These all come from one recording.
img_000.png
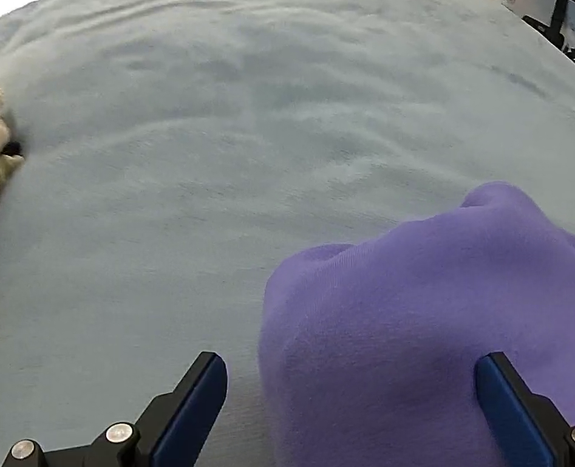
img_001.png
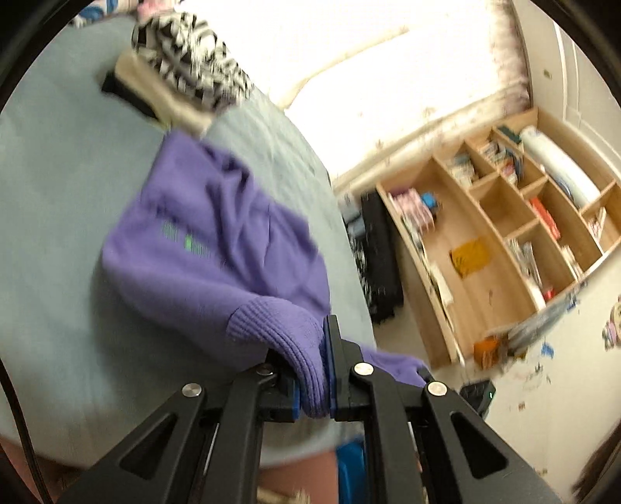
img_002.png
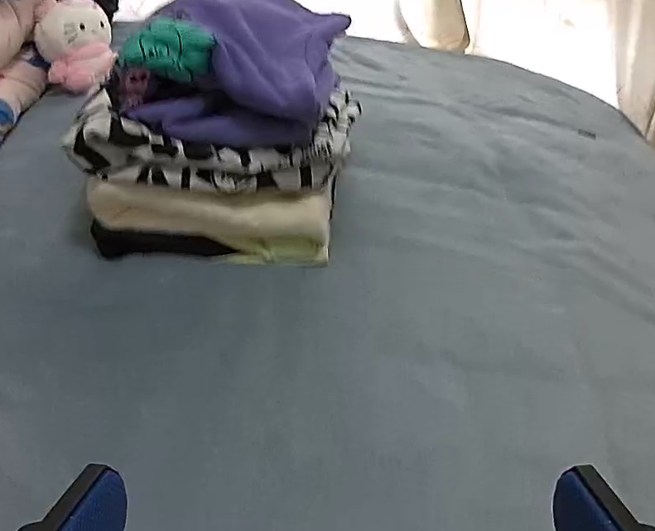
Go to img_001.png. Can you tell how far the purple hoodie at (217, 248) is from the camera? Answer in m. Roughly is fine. about 0.33 metres
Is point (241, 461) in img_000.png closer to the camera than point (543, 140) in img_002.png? yes
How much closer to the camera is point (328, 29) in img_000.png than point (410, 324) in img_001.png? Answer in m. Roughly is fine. 0.89 metres
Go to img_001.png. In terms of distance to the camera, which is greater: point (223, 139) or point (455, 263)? point (455, 263)
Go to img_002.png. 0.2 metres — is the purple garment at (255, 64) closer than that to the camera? no
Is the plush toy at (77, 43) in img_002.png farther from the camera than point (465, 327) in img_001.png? no
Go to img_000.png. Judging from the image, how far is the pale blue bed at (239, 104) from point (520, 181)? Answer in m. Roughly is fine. about 0.27 metres
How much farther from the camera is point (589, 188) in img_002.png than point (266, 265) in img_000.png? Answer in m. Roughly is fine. 0.54 metres
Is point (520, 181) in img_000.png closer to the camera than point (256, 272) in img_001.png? yes
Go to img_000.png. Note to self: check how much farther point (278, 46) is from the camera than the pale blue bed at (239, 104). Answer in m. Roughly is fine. about 0.06 metres
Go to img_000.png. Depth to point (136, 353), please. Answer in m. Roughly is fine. about 0.21 metres
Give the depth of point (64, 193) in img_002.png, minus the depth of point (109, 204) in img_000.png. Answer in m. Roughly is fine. 0.32 metres
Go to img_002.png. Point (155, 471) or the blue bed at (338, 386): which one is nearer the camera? point (155, 471)
